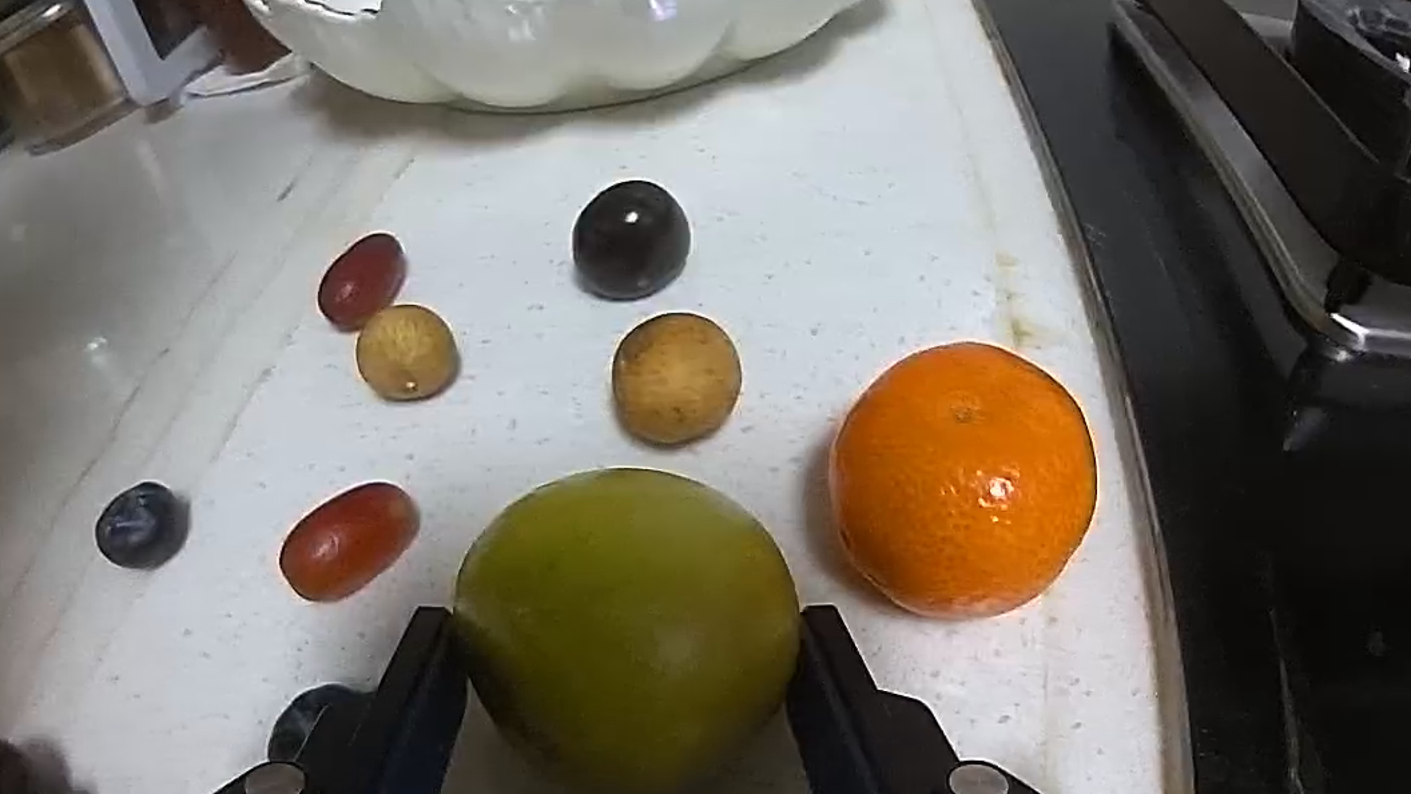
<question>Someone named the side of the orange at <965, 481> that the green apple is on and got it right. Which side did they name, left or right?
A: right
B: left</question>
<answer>B</answer>
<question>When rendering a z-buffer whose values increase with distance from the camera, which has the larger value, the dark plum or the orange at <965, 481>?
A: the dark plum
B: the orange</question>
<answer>A</answer>
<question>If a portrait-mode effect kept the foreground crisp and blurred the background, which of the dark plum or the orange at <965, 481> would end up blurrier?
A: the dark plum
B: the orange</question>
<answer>A</answer>
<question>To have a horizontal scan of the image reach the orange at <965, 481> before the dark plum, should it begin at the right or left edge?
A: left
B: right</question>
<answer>B</answer>
